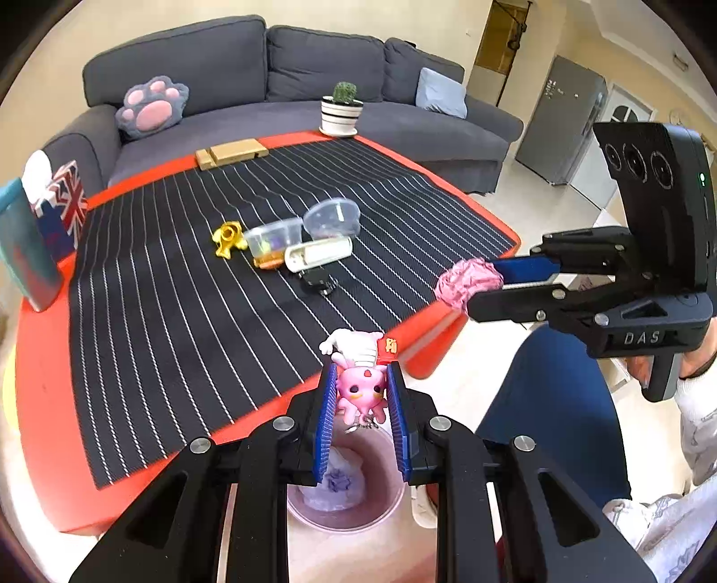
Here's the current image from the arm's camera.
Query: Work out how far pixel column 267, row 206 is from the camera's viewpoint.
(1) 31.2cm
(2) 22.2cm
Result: (1)
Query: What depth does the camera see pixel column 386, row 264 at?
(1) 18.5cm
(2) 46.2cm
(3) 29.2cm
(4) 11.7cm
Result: (3)
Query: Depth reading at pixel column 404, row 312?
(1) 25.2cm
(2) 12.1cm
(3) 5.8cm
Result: (1)
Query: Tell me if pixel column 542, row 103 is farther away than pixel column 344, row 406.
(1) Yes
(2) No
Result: (1)
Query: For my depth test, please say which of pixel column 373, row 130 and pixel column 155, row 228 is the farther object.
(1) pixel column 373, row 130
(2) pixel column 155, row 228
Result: (1)
